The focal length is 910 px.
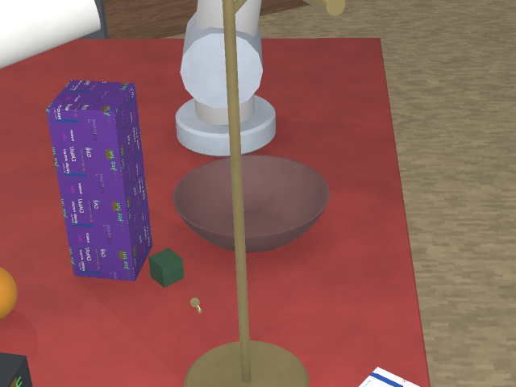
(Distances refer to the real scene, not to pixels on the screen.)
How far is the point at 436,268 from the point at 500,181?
444 millimetres

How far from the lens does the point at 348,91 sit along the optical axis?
54.43 inches

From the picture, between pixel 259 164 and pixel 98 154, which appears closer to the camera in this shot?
pixel 98 154

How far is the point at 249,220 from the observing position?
3.536 ft

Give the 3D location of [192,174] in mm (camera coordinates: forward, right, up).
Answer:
(1082, -78, 23)

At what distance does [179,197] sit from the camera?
104.8 centimetres

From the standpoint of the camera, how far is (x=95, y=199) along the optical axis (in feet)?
3.083

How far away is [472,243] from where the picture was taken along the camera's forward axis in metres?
2.181

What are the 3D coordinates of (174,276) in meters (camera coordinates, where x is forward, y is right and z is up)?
(0.981, -0.090, -0.090)

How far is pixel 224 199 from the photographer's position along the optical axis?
3.612 feet

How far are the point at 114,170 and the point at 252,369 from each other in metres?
0.245

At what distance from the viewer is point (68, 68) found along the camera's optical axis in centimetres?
148.6

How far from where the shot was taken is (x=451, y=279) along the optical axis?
206.2 centimetres

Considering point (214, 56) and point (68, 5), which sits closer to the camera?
point (68, 5)

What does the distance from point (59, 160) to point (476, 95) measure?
7.090ft

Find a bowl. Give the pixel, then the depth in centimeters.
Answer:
(266, 201), 110.4 centimeters

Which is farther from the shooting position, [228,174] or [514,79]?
[514,79]

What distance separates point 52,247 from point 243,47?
344 mm
